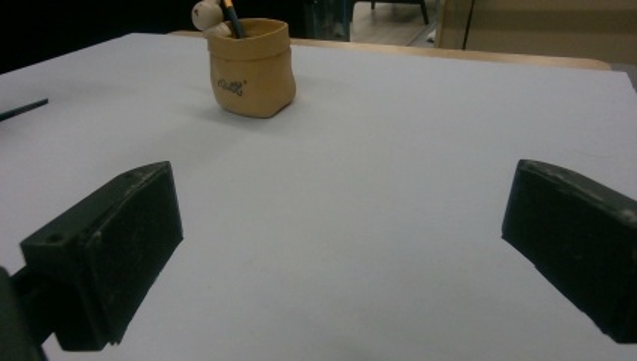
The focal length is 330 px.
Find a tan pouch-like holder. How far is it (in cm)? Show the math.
Position in the image: (250, 68)
Edges: (211, 72), (290, 64)
Size in the image = √((290 − 211)² + (72 − 64)²) = 79 px
Actual size ≈ 7.7 cm
Depth = focal length × actual size / size in the image = 330 × 7.7 / 79 = 32.2 cm
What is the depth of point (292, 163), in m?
0.260
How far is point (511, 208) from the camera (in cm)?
8.9
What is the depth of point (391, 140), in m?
0.274
